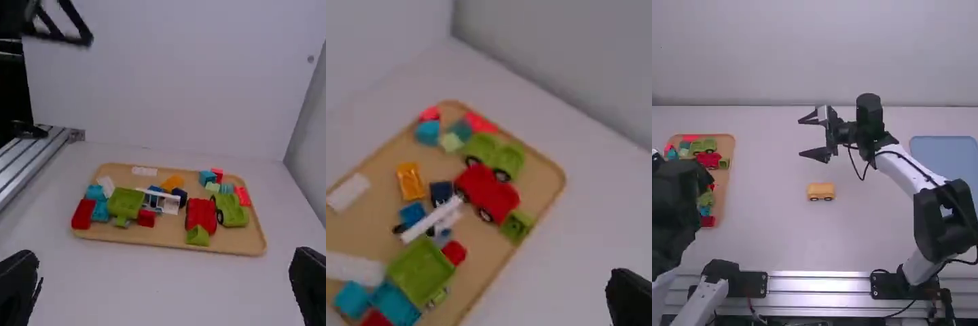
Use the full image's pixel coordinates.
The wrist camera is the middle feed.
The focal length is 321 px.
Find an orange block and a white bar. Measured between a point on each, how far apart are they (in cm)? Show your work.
Orange block: at (410, 182), depth ≈ 47.5 cm
White bar: at (431, 220), depth ≈ 42.2 cm
Offset in the image plane ≈ 6.1 cm
Depth offset = 47.5 − 42.2 = 5.3 cm
Straight-line distance = √(offset in the image plane² + depth offset²) = √(6.1² + 5.3²) = 8.1 cm
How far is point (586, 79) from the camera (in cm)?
59.3
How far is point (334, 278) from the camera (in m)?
0.40
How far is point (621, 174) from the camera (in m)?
0.54
